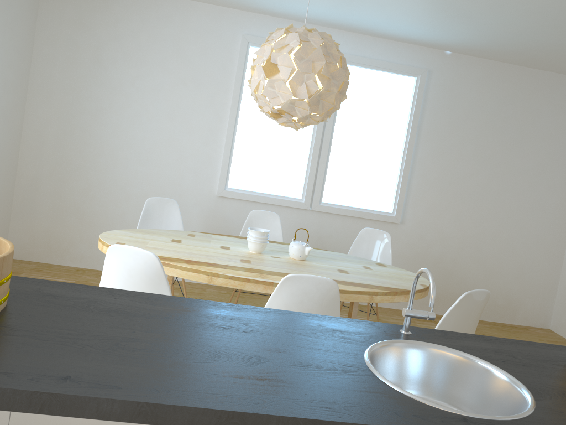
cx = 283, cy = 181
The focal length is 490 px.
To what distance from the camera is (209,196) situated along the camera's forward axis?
15.8 ft

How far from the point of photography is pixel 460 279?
517cm

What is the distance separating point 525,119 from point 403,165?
1404 mm

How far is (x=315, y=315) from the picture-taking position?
4.91 ft

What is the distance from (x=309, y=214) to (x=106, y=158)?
2050mm

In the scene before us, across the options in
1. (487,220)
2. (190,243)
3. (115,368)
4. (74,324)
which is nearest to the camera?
(115,368)

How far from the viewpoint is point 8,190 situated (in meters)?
4.48

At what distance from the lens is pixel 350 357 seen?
4.00 ft

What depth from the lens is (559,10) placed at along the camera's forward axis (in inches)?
134

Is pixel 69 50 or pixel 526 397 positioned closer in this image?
pixel 526 397

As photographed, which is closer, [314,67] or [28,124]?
[314,67]

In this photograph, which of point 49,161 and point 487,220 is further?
point 487,220

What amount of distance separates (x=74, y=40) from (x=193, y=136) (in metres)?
1.41

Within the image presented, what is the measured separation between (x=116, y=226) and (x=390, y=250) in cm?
260

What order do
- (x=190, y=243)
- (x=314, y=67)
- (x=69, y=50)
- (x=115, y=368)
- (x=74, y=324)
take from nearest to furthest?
(x=115, y=368), (x=74, y=324), (x=314, y=67), (x=190, y=243), (x=69, y=50)

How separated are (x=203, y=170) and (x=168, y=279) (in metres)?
1.82

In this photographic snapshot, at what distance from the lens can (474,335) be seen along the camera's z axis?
1.57 meters

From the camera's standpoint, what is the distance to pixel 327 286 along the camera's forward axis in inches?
87.4

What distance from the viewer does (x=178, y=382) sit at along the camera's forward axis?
96 centimetres

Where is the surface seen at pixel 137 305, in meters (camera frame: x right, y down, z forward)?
(-0.40, 0.34, 1.33)

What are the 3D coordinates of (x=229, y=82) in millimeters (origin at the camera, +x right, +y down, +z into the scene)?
(-519, -966, 4758)

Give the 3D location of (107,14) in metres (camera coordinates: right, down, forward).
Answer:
(-1.65, -1.57, 4.59)

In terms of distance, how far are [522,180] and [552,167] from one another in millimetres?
354
